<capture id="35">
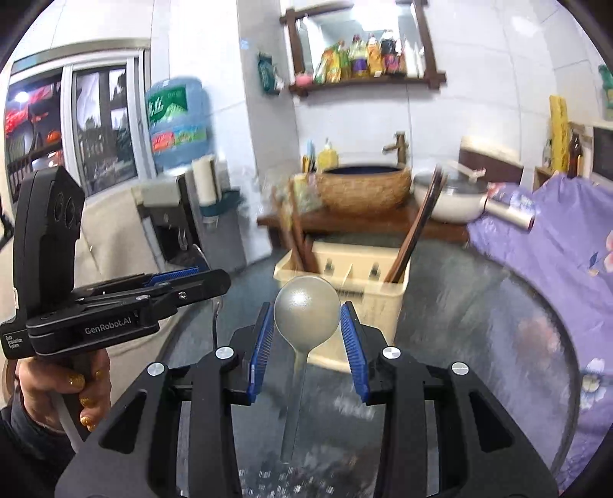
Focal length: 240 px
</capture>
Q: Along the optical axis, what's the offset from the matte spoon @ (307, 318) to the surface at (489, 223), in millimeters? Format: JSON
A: {"result_mm": 469}
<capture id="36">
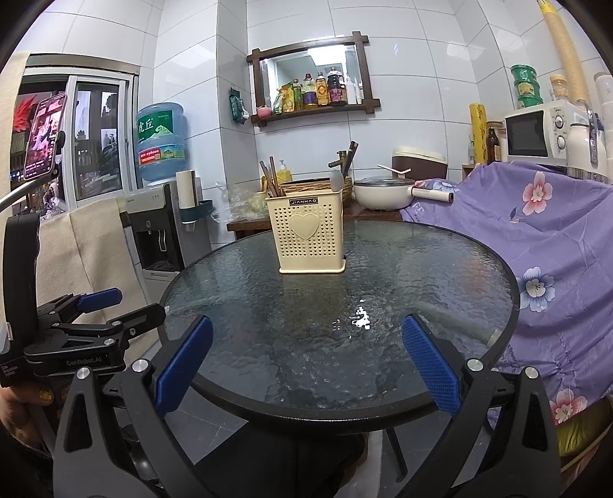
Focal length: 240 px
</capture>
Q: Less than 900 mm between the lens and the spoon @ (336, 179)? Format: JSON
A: {"result": true}
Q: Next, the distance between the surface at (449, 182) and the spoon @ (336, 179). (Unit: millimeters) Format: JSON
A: {"result_mm": 812}
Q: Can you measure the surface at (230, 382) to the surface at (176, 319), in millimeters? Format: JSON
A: {"result_mm": 187}
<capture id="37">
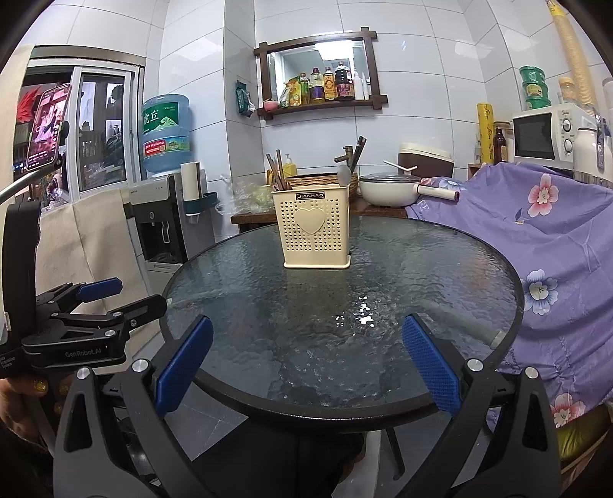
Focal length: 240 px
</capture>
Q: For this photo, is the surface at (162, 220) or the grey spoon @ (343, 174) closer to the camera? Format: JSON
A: {"result": "grey spoon @ (343, 174)"}
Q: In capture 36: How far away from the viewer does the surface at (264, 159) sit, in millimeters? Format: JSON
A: {"result_mm": 1418}
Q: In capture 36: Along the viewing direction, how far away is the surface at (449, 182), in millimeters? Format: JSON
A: {"result_mm": 913}
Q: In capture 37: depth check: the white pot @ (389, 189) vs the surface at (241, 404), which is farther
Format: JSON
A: {"result": "white pot @ (389, 189)"}
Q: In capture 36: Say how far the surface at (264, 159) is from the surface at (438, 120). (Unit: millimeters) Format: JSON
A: {"result_mm": 1112}
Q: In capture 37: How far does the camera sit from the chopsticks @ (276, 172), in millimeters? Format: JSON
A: {"result_mm": 472}
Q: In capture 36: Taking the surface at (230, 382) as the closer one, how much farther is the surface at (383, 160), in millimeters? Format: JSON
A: {"result_mm": 1039}
